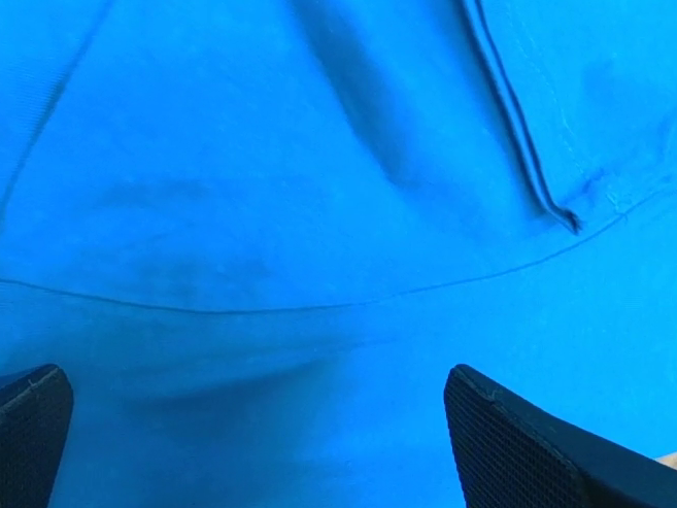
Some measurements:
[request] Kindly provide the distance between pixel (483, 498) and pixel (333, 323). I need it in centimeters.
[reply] Approximately 6.4cm.
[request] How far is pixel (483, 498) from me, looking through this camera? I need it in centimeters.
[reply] Around 12.2cm.
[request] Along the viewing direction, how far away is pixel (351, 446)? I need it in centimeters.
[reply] Maybe 18.1cm.
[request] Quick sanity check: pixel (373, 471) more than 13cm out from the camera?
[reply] Yes
